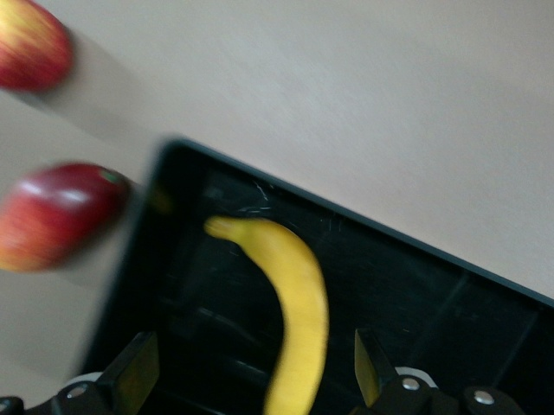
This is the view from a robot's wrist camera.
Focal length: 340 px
* **the banana seen at (294, 303) offset from gripper (L/R):** 2.1 cm right
